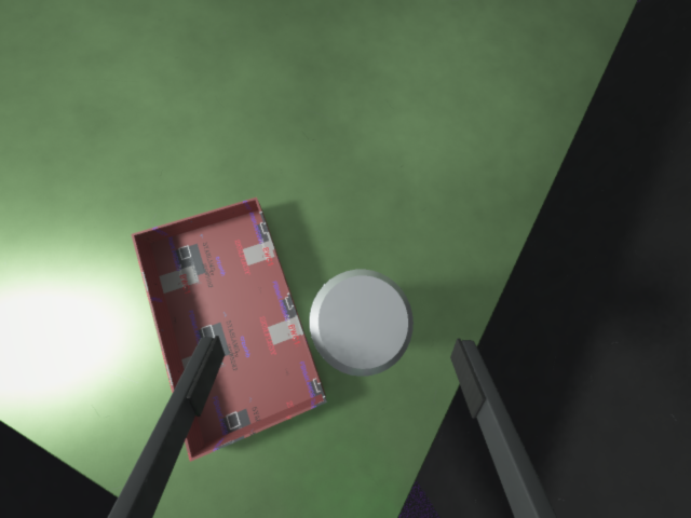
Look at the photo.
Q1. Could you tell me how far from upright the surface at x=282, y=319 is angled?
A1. 90 degrees

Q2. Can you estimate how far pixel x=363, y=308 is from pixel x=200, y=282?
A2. 18.7 centimeters

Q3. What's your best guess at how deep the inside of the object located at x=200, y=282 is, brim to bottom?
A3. 2.5 centimeters

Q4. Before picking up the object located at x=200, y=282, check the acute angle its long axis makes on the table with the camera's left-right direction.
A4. 69 degrees

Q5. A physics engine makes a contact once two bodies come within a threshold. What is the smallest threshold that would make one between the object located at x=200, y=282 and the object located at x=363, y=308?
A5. 0.8 centimeters

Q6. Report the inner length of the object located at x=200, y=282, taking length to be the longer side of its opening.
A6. 18.2 centimeters

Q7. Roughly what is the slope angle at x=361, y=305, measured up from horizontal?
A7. 0 degrees

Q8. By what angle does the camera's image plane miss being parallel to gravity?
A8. 77 degrees

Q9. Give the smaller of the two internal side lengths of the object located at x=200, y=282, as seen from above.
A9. 10.4 centimeters

